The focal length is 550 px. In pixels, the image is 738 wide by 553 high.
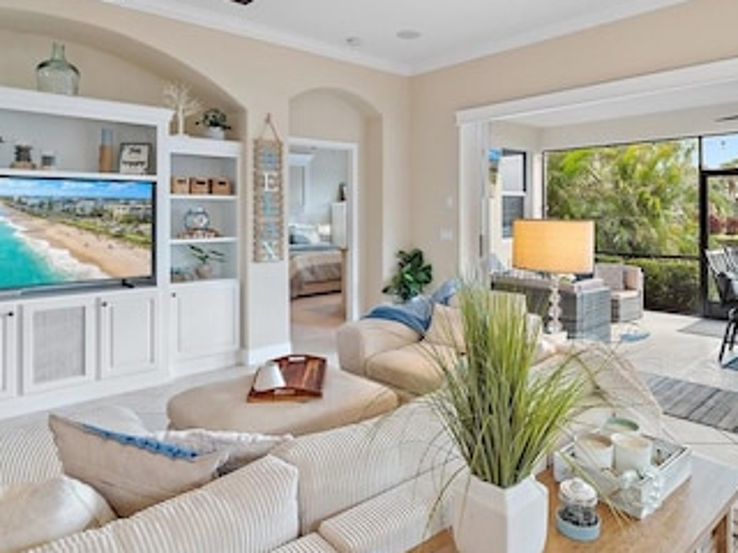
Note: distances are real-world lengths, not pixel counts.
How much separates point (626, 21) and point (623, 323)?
3945 mm

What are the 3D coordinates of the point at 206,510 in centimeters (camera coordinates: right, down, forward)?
(-32, 46, 117)

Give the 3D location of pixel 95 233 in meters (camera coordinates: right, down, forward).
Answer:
(-2.02, -0.35, 4.18)

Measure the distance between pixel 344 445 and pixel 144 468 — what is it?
18.6 inches

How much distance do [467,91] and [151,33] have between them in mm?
2864

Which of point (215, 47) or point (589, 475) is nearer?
point (589, 475)

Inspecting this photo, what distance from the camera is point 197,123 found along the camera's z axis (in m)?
4.85

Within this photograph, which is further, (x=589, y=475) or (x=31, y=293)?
(x=31, y=293)

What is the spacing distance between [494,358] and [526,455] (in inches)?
8.6

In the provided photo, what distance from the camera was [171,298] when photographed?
4.51m

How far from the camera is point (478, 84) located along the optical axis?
16.7ft

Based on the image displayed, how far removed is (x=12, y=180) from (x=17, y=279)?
2.22 feet

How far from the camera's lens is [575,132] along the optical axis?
7909 millimetres

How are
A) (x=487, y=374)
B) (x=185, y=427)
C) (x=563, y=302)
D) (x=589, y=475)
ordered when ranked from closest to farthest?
(x=487, y=374) → (x=589, y=475) → (x=185, y=427) → (x=563, y=302)

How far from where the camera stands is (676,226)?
23.8 ft

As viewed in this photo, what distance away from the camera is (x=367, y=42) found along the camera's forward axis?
4.92m

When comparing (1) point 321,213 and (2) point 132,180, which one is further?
(1) point 321,213

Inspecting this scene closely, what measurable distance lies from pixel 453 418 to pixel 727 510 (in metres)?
0.95

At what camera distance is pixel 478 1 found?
3.89 meters

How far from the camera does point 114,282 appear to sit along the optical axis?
4.35m

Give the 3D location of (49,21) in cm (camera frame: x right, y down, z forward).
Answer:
(-221, -180, 376)

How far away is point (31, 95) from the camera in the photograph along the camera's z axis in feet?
12.1

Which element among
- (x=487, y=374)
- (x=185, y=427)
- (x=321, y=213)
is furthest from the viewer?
(x=321, y=213)
